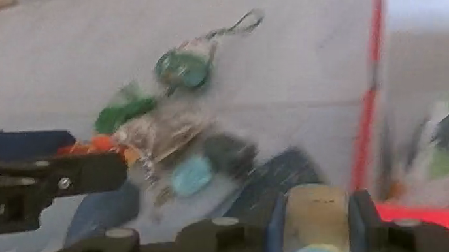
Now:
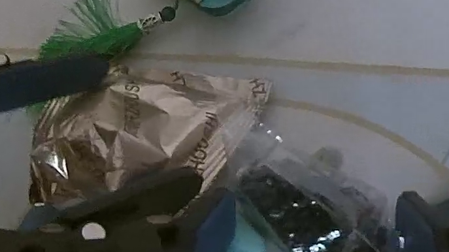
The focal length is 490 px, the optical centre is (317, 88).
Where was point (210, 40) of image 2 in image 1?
[190, 103]
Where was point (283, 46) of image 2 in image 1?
[223, 103]
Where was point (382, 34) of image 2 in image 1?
[268, 94]
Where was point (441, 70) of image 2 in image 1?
[292, 105]
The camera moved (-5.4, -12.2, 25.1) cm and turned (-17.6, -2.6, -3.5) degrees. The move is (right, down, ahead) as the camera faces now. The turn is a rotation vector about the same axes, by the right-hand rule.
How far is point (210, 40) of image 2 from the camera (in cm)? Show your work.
Match in image 1: (190, 103)
Lens distortion: small
Corrected for the turn = (190, 103) rotated by (17.6, 2.6, 3.5) degrees = (213, -58)
Disparity in y = -58 − 40 = -98 px
Pixels from centre = -58 − 88 = -146 px
Depth = (focal length × move down − pixels from centre × move ahead) / disparity = (490 × (-12.2) − (-146) × 25.1) / (-98) = (-5978 − (-3664.6)) / (-98) = -2313.4 / (-98) = 23.6 cm
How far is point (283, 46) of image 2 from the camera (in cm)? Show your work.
Match in image 1: (223, 103)
Lens distortion: small
Corrected for the turn = (223, 103) rotated by (17.6, 2.6, 3.5) degrees = (247, -56)
Disparity in y = -56 − 46 = -102 px
Pixels from centre = -56 − 88 = -144 px
Depth = (focal length × move down − pixels from centre × move ahead) / disparity = (490 × (-12.2) − (-144) × 25.1) / (-102) = (-5978 − (-3614.4)) / (-102) = -2363.6 / (-102) = 23.2 cm
